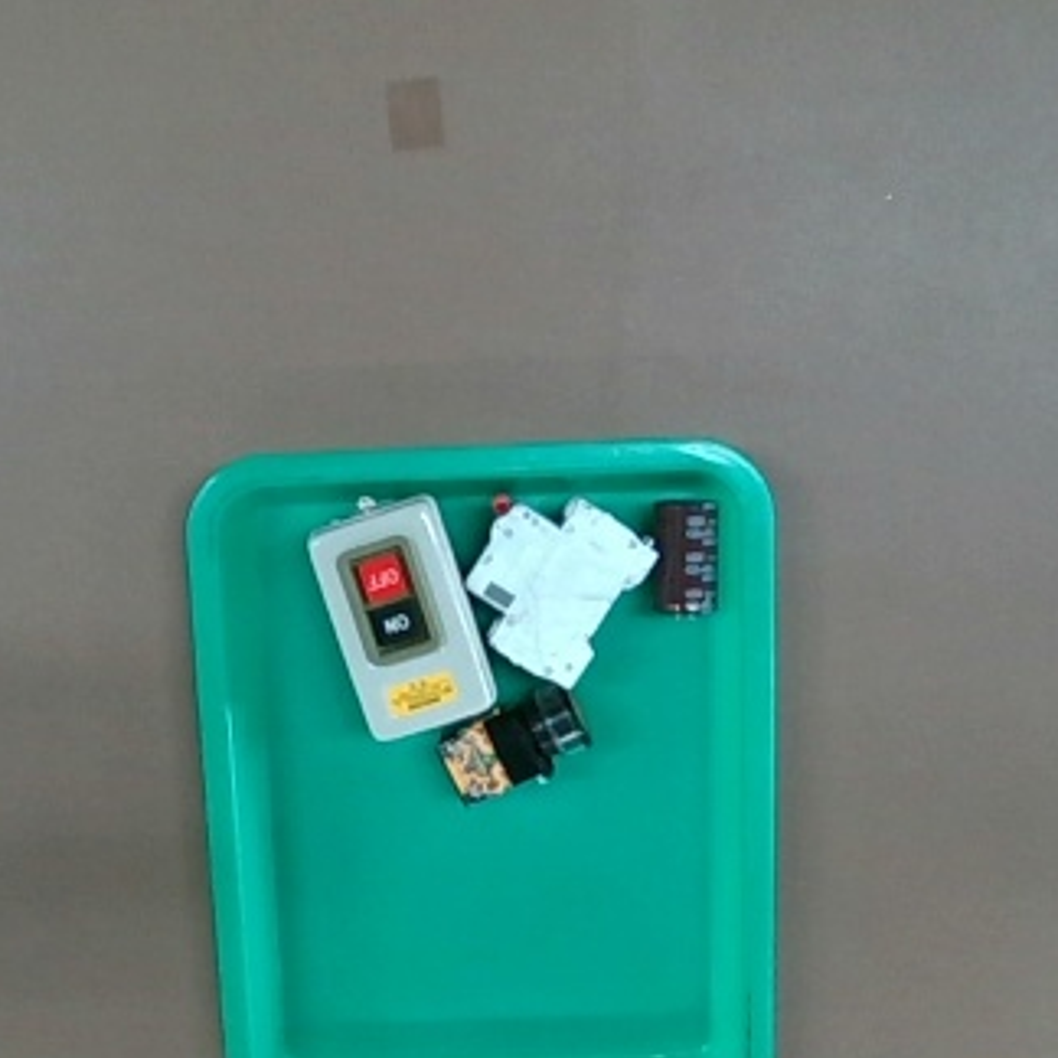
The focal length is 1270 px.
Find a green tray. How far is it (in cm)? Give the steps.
Position in the image: (546, 958)
Opposite edges: (208, 798), (772, 781)
Size in pixels = √((772 - 208)² + (798 - 781)²) = 564 px
Real size ≈ 26.5 cm
Distance from the camera = focal length · real size / size in pixels = 1270 · 26.5 / 564 = 59.7 cm
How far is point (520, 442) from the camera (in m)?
0.59
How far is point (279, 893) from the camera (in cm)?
62.6
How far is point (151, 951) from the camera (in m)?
0.64
